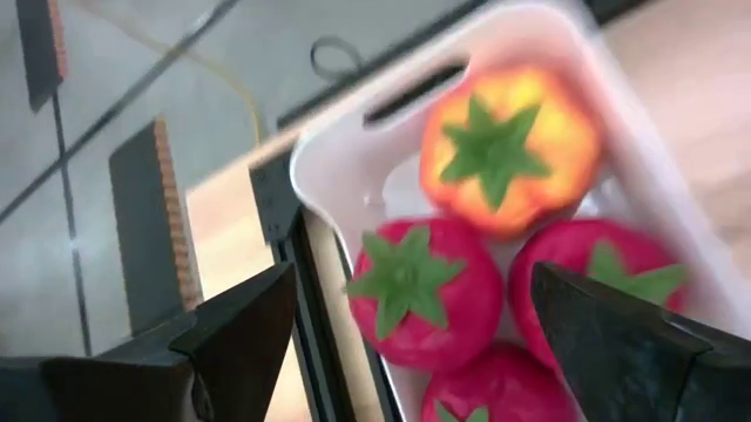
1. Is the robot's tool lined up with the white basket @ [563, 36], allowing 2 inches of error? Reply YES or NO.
NO.
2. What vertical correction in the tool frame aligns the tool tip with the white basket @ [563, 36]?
Up by 2.8 inches.
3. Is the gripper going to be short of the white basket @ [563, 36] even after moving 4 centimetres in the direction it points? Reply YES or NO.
YES.
